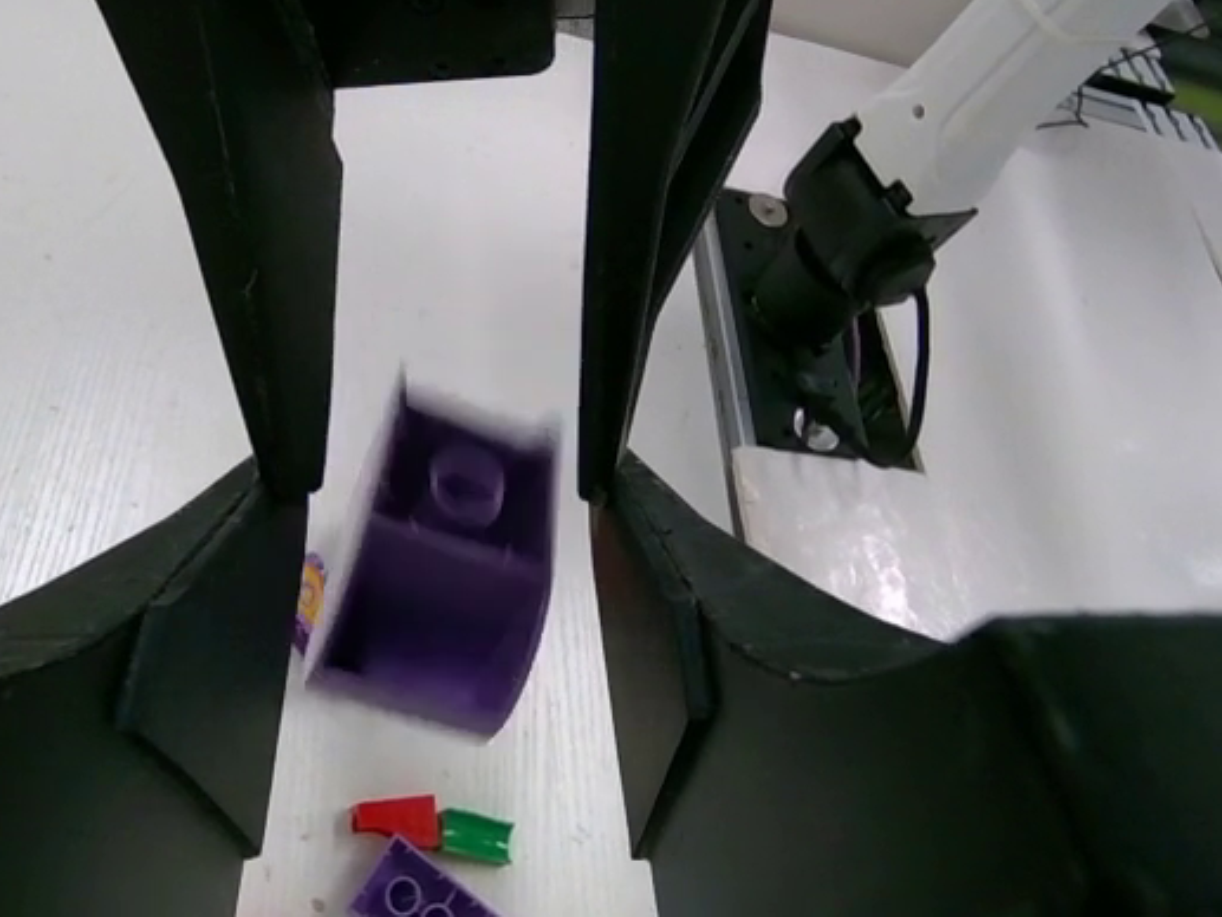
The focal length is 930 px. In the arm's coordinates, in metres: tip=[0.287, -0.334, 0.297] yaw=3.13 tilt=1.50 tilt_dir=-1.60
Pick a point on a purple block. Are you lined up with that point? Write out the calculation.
Purple block: pixel (414, 880)
Where the gripper would land if lowered straight down: (445, 463)
Gap right in the image ~ 0.052 m (measured in the arm's xy plane; from this camera angle, the point appears left of the landing spot)
Gap up in the image ~ -0.033 m
Image right, in the arm's axes = (cos(yaw), sin(yaw)) = (cos(3.13), sin(3.13)) = (-1.000, 0.012)
Image up, in the arm's axes = (-sin(yaw), cos(yaw)) = (-0.012, -1.000)
Move = gap right * image right + gap up * image up = 0.052 * (-1.000, 0.012) + (-0.033) * (-0.012, -1.000) = (-0.052, 0.034) m
Goal = tip + move = (0.287, -0.334) + (-0.052, 0.034) = (0.235, -0.300) m
Distance to move = sqrt((-0.052)**2 + 0.034**2) = 0.062 m
Lined up (within 0.02 m)? 0.062 >= 0.02, so no
